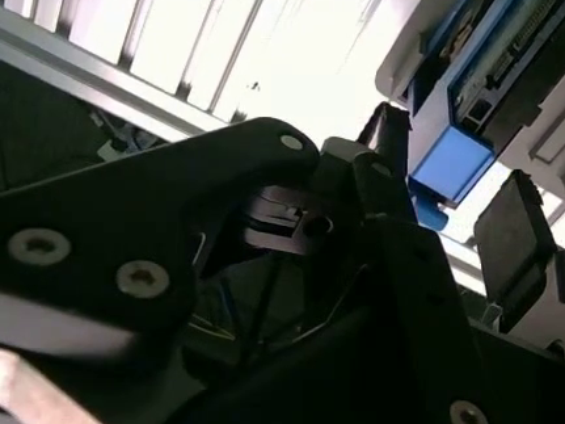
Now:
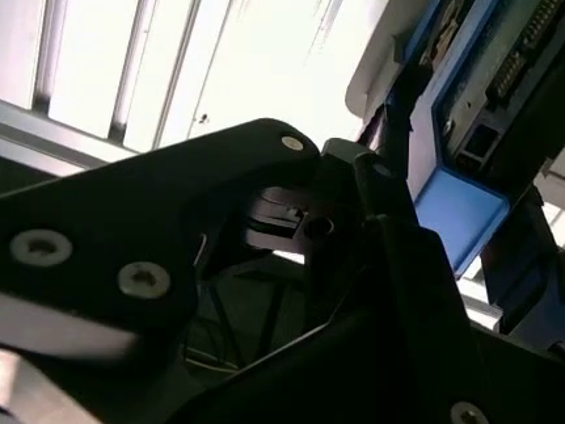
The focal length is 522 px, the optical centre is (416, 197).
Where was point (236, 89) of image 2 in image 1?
[286, 65]
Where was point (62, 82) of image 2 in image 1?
[144, 45]
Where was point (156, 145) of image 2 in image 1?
[212, 105]
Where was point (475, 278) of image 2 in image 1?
[467, 244]
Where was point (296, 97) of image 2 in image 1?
[334, 76]
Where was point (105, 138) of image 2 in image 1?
[173, 94]
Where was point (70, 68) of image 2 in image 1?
[153, 35]
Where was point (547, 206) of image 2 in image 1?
hidden
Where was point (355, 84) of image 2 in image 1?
[384, 69]
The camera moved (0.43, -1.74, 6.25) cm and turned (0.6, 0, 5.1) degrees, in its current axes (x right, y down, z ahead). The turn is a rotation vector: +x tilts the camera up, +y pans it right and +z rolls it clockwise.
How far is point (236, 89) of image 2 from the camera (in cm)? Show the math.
Match in image 1: (286, 65)
Lens distortion: small
With the camera's turn undone = (286, 65) rotated by (-0.6, 0, -5.1) degrees = (275, 83)
Disparity in x = 275 - 236 = 39 px
Pixels from centre = 275 - 416 = -141 px
Depth = (focal length * move right - pixels from centre * move ahead) / disparity = (522 * 0.43 - (-141) * 6.25) / 39 = (224.46 - (-881.25)) / 39 = 1105.71 / 39 = 28.4 cm
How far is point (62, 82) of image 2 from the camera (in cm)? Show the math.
Match in image 1: (144, 45)
Lens distortion: too large to triangulate
Depth ~ 27.3 cm
